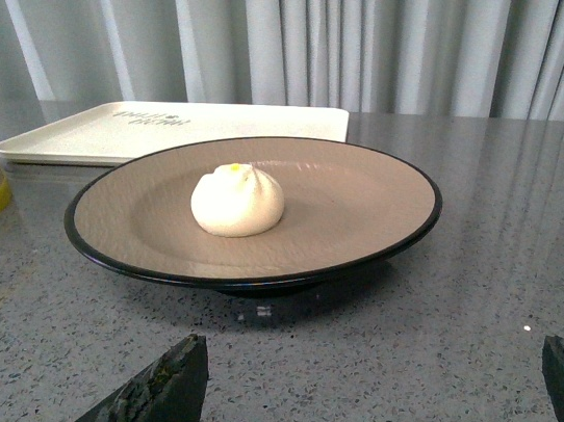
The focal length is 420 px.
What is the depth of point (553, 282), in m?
0.26
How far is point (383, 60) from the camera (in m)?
0.66
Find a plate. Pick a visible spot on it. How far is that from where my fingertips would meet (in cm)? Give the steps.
Where the fingertips would meet: pixel (363, 347), depth ~ 10.0 cm
Plate: pixel (359, 205), depth ~ 29.2 cm
Forward = object depth - fingertip depth = 29.2 - 10.0 = 19.2 cm
Right of the fingertips ~ 1.2 cm
Down from the fingertips ~ -5.7 cm
Distance = sqrt(forward**2 + right**2 + down**2) = sqrt(19.2**2 + 1.2**2 + (-5.7)**2) = 20.1 cm
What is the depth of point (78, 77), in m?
0.73
